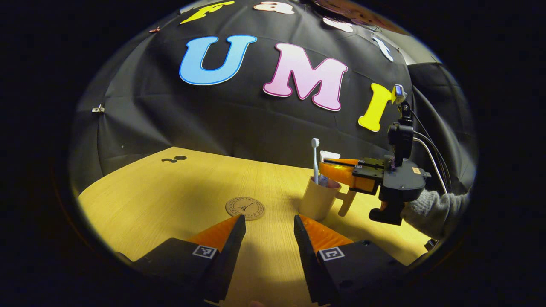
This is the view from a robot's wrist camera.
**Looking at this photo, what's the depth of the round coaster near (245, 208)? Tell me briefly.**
In this image, the depth of the round coaster near (245, 208) is roughly 29.0 cm.

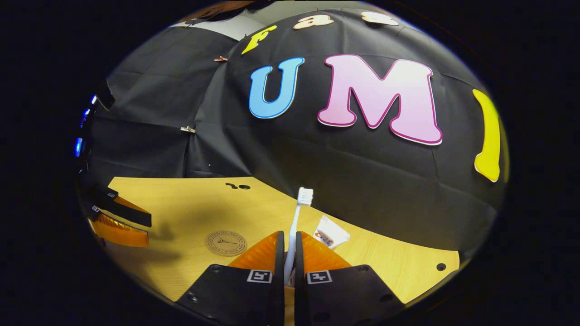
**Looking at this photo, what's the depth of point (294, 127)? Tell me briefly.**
In this image, the depth of point (294, 127) is roughly 48.6 cm.

